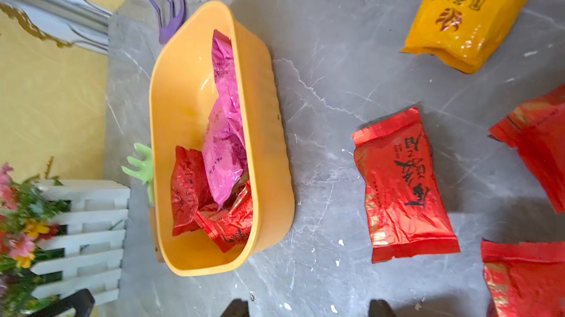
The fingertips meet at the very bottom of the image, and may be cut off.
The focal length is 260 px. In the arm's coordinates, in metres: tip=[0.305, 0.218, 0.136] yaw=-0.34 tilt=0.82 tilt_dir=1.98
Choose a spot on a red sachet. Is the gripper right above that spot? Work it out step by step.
Red sachet: pixel (410, 230)
Spot straight below the gripper: (391, 260)
Error right in the picture ≈ 0.011 m
Error up in the picture ≈ 0.019 m
Picture right, in the arm's axes = (cos(yaw), sin(yaw)) = (cos(-0.34), sin(-0.34)) = (0.943, -0.333)
Picture up, in the arm's axes = (-sin(yaw), cos(yaw)) = (0.333, 0.943)
Move = error right × picture right + error up × picture up = 0.011 × (0.943, -0.333) + 0.019 × (0.333, 0.943) = (0.017, 0.014) m
Target = tip + move = (0.305, 0.218) + (0.017, 0.014) = (0.322, 0.232) m
Length of the move = √(0.017² + 0.014²) = 0.022 m
Lined up (within 0.02 m)? 0.022 ≥ 0.02, so no
